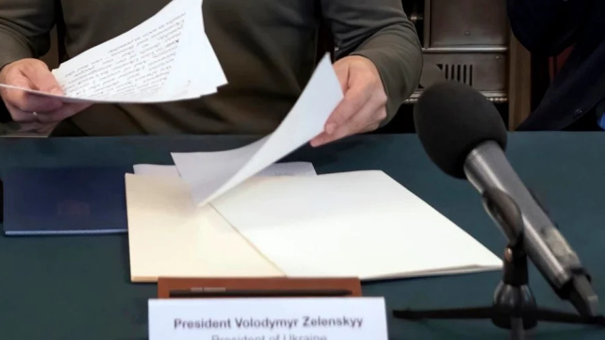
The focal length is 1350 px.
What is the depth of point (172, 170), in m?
1.52
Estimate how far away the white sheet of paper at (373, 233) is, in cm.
132.5
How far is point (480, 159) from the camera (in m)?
1.08
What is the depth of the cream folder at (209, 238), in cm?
130.3
